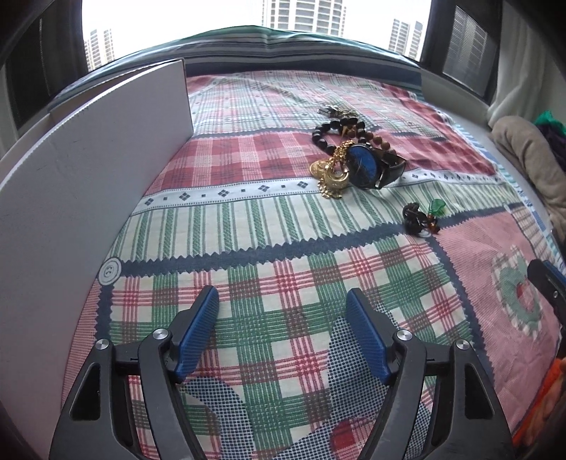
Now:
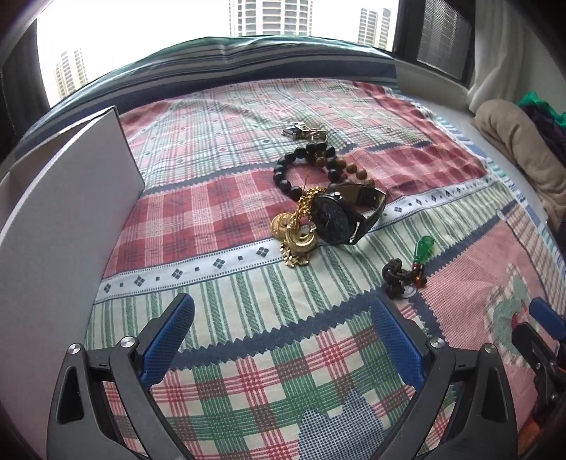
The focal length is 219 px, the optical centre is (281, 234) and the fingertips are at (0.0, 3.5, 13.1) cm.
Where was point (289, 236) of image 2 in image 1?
[327, 174]
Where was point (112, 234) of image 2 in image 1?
[158, 164]
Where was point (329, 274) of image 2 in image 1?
[359, 207]
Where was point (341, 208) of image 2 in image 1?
[371, 155]
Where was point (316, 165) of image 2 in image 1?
[347, 136]
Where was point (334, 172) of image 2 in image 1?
[363, 139]
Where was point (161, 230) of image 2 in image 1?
[210, 162]
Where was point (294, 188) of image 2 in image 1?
[329, 145]
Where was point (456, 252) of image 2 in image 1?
[464, 217]
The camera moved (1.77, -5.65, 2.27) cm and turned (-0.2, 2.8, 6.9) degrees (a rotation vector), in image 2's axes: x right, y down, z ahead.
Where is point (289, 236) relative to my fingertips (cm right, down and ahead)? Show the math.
In image 1: (327, 174)
Lens distortion: small
Without the rotation = (327, 174) rotated by (0.2, -2.8, -6.9) degrees = (308, 169)
Shift in y = 169 - 236 = -67 px
Pixels from centre = 169 - 234 = -65 px
Depth = (focal length · move down - pixels from centre · move ahead) / shift = (219 · (-5.65) - (-65) · 2.27) / (-67) = (-1237.35 - (-147.55)) / (-67) = -1089.8 / (-67) = 16.3 cm
Right of the camera = (x - centre x) · depth / focal length = (289 - 281) · 16.3 / 219 = 0.6 cm
Down from the camera = (y - centre y) · depth / focal length = (236 - 234) · 16.3 / 219 = 0.1 cm
Offset = (right, down, depth) - fingertips = (0.6, 0.1, 16.3) - (0.0, 3.5, 13.1) = (0.6, -3.4, 3.2) cm
Would the fingertips close on that exact spot? no
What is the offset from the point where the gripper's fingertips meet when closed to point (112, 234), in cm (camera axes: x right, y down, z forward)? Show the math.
In image 1: (158, 164)
Lens distortion: too large to triangulate
Estimated depth ≈ 15.3 cm
Right of the camera ≈ -15.1 cm
Down from the camera ≈ 0.0 cm
Offset = (right, down, depth) - fingertips = (-15.1, 0.0, 15.3) - (0.0, 3.5, 13.1) = (-15.1, -3.5, 2.2) cm
Would the fingertips close on that exact spot? no
